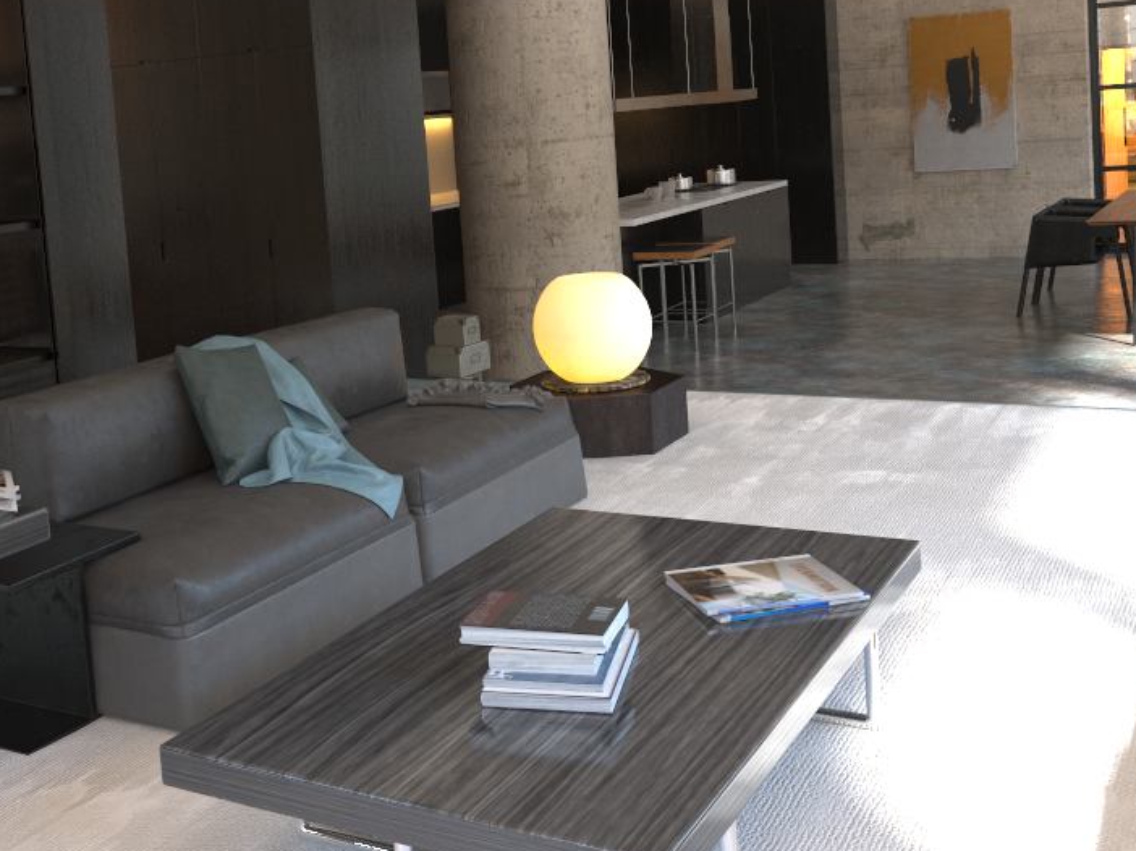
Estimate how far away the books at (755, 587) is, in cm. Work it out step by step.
Opposite edges: (665, 572), (869, 596)
Actual span: about 41.7 cm
Apparent span = sqrt((869 - 665)^2 + (596 - 572)^2) = 205 px
Focal length: about 1440 px
Depth = focal length * actual span / apparent span = 1440 * 41.7 / 205 = 292.9 cm
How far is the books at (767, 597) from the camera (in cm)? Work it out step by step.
Opposite edges: (686, 599), (869, 599)
Actual span: about 37.0 cm
Apparent span = 869 - 686 = 183 px
Depth = focal length * actual span / apparent span = 1440 * 37.0 / 183 = 291.1 cm
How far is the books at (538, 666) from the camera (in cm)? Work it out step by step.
Opposite edges: (489, 654), (637, 654)
Actual span: about 26.7 cm
Apparent span = 637 - 489 = 148 px
Depth = focal length * actual span / apparent span = 1440 * 26.7 / 148 = 259.8 cm
